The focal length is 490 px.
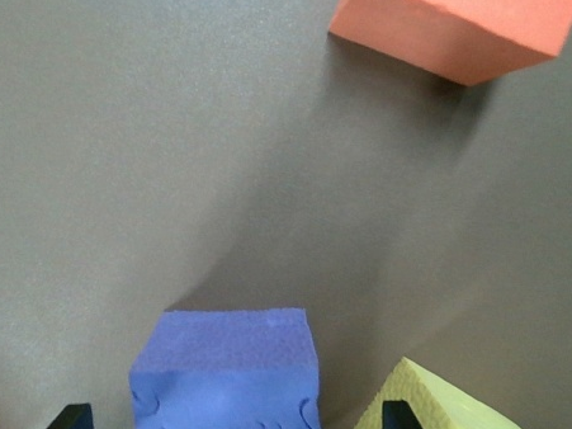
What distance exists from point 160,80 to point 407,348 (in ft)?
0.50

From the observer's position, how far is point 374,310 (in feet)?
0.69

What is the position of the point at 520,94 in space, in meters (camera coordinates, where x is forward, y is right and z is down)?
(0.203, 0.095, -0.049)

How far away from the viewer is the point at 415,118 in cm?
20.1

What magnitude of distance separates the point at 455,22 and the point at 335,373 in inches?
5.66

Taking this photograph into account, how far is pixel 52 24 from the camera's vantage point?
7.50 inches

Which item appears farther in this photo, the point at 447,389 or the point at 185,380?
the point at 447,389

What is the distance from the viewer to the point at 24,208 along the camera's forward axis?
0.20 metres

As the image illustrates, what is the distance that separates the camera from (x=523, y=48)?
0.14 metres

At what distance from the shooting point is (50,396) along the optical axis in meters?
0.20

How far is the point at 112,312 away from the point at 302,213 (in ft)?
0.29

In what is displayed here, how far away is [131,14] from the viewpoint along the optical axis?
0.19 m

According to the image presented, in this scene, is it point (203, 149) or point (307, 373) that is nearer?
point (307, 373)

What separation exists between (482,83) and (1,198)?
20.1 centimetres

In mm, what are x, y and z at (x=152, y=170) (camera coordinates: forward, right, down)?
(198, -54, -18)

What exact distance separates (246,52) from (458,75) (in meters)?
0.08

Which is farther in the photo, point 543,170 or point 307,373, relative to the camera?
point 543,170

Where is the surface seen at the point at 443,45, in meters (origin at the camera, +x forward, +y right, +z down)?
(0.166, 0.052, -0.056)

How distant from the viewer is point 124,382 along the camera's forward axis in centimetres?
20.6

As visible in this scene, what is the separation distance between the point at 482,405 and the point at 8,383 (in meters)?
0.20

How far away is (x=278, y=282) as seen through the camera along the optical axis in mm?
205
